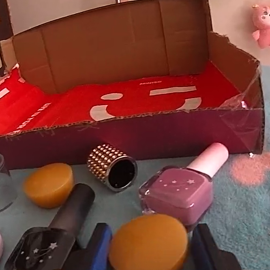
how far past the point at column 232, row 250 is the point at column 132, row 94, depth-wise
~254 millimetres

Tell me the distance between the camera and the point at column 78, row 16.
~384 millimetres

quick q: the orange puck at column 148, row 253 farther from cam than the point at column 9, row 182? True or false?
false

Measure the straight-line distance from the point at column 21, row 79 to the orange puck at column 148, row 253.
~439 millimetres

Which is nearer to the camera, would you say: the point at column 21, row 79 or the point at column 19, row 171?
the point at column 19, row 171

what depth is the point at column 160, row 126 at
~169 millimetres

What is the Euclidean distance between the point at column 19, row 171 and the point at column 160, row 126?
~139 millimetres

